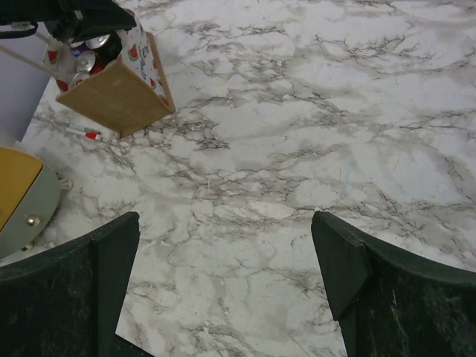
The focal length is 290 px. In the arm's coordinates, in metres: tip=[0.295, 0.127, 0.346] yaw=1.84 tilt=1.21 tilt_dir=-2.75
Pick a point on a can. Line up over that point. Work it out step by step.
Can: pixel (108, 44)
Spot straight below the gripper: (301, 253)
Gap right in the image ~ -0.253 m
Gap up in the image ~ 0.316 m
Image right, in the arm's axes = (cos(yaw), sin(yaw)) = (cos(1.84), sin(1.84)) = (-0.266, 0.964)
Image up, in the arm's axes = (-sin(yaw), cos(yaw)) = (-0.964, -0.266)
Move = gap right * image right + gap up * image up = -0.253 * (-0.266, 0.964) + 0.316 * (-0.964, -0.266) = (-0.237, -0.328) m
Target = tip + move = (0.295, 0.127) + (-0.237, -0.328) = (0.058, -0.201) m
Distance to move = sqrt((-0.237)**2 + (-0.328)**2) = 0.405 m
Lined up to begin with (within 0.02 m)? 0.405 >= 0.02, so no
